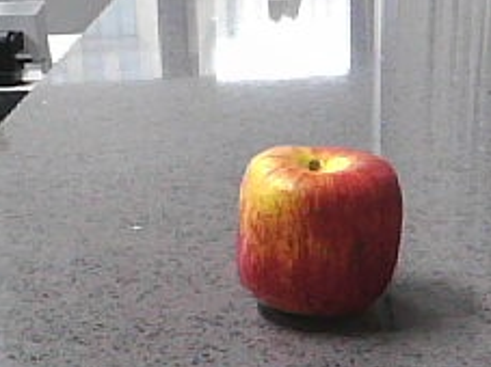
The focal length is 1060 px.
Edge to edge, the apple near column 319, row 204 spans 6.4 centimetres.
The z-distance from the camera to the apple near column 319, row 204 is 41.5 centimetres.
